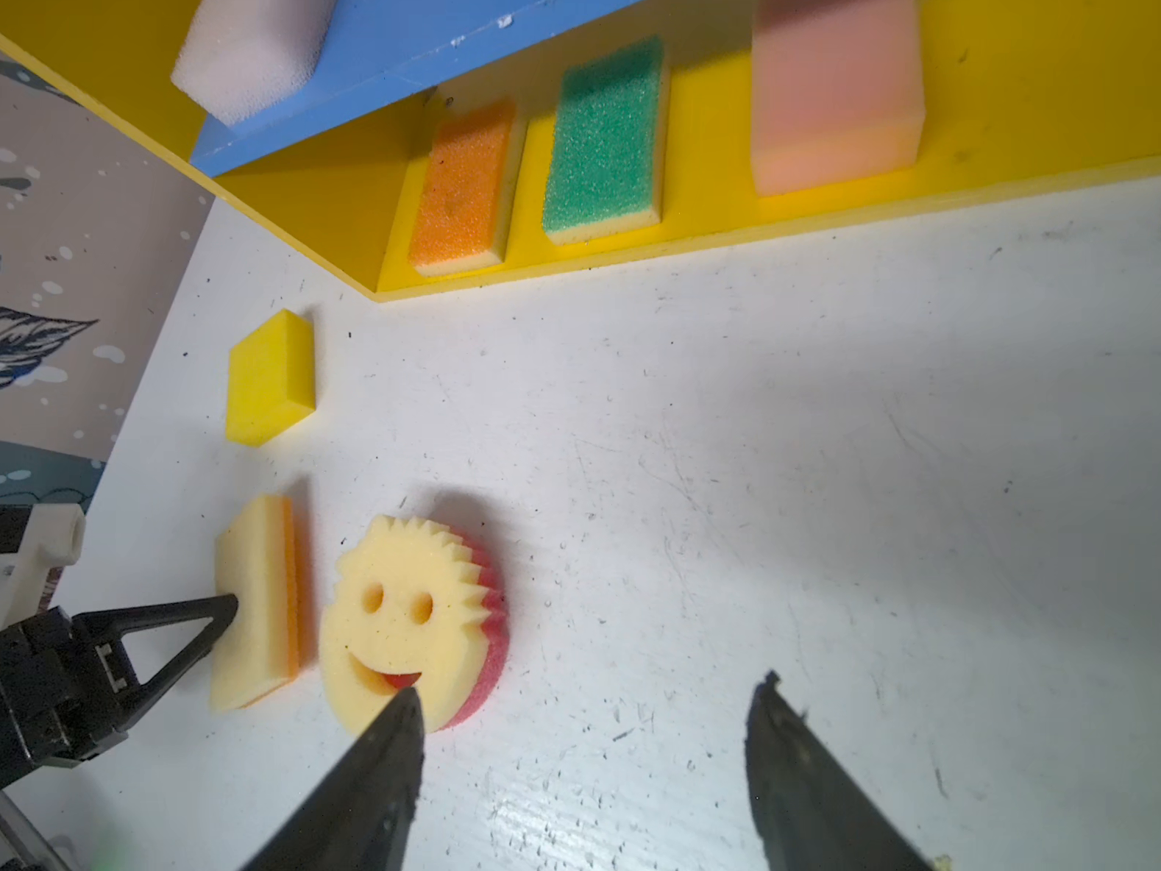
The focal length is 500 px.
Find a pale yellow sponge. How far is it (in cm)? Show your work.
Location: (271, 361)
Opposite edges: (270, 318), (270, 438)
Size in the image = 438 − 318 = 120 px
Real size ≈ 9.3 cm
Depth = focal length × real size / size in the image = 500 × 9.3 / 120 = 38.8 cm
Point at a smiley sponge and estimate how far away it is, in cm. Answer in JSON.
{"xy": [413, 621], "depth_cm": 24.9}
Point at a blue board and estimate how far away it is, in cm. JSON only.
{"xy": [403, 42], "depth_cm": 20.4}
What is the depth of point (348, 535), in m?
0.340
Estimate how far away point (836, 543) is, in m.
0.213
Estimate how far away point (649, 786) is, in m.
0.217
